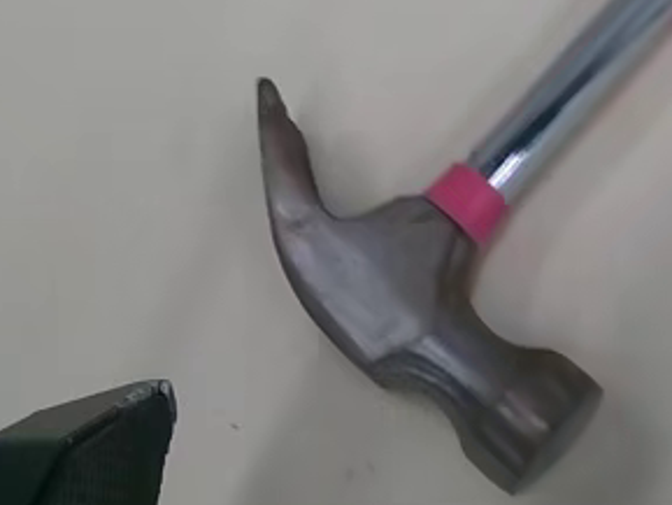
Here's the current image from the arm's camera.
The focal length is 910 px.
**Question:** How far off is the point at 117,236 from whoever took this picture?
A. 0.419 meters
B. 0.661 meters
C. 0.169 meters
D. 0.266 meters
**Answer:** C.

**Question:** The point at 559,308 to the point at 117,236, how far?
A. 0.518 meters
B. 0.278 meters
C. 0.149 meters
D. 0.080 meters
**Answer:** D.

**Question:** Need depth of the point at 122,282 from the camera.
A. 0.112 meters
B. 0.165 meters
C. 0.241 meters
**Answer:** B.

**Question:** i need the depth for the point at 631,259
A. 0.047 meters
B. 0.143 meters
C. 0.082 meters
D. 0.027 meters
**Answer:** B.

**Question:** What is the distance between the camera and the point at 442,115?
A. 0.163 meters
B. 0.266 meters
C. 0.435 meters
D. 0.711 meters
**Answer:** A.

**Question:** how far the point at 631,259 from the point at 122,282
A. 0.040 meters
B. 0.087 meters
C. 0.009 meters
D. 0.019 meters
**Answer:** B.

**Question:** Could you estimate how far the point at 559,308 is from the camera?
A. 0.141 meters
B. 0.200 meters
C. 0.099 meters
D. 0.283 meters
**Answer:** A.

